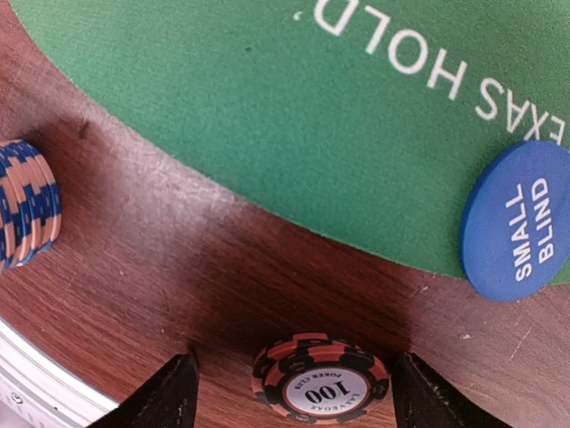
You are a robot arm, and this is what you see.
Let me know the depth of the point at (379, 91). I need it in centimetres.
6.2 cm
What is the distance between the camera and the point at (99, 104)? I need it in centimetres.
6.6 cm
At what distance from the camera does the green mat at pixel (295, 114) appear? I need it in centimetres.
6.5 cm
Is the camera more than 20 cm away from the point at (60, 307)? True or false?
False
